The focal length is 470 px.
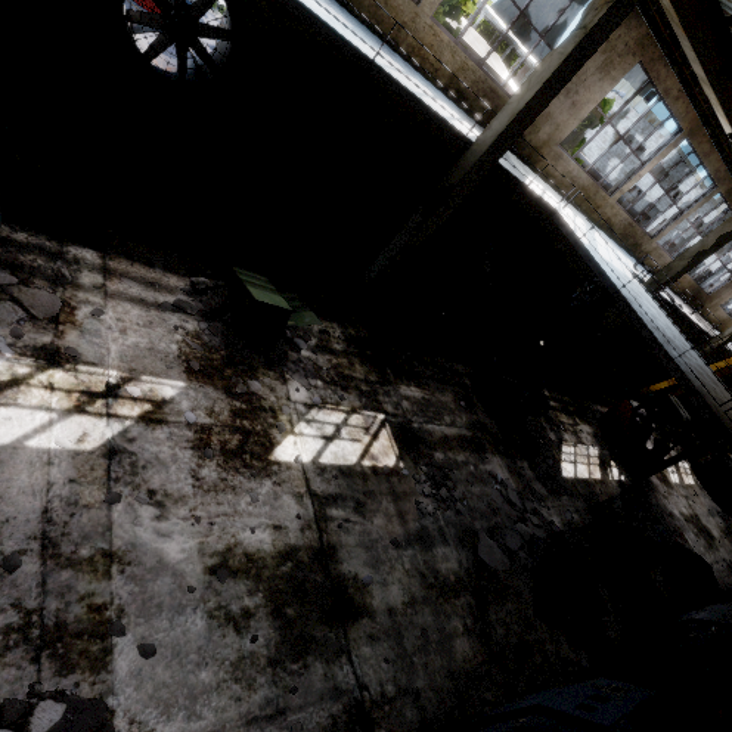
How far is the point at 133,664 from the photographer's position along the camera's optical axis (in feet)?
14.5

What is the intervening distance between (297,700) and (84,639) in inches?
92.7

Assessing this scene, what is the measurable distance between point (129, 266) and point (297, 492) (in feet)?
14.8

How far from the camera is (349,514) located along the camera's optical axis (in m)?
7.26

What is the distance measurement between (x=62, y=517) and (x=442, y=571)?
561 centimetres

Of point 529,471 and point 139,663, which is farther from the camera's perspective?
point 529,471

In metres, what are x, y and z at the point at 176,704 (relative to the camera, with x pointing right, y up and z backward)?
(-1.85, -3.32, -4.40)

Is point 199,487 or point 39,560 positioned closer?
point 39,560

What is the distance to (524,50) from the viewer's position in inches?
2929

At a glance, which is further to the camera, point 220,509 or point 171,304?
point 171,304

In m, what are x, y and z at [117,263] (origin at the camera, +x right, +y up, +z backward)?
(-3.91, 1.58, -7.62)

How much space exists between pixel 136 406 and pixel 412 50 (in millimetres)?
9998

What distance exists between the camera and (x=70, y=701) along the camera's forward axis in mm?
3970

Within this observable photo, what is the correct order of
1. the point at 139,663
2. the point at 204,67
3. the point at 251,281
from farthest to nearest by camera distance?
the point at 204,67 > the point at 251,281 > the point at 139,663

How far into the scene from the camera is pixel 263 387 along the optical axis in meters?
7.86

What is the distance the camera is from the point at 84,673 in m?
4.16

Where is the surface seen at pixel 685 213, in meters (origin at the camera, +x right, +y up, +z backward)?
(12.42, 5.85, -18.68)

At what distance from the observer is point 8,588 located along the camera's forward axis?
4.24 meters

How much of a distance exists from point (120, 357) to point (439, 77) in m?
10.0

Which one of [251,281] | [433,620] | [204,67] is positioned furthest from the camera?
[204,67]

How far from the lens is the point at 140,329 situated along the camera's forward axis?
278 inches

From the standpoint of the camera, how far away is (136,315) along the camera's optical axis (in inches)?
283

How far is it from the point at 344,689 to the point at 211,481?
121 inches
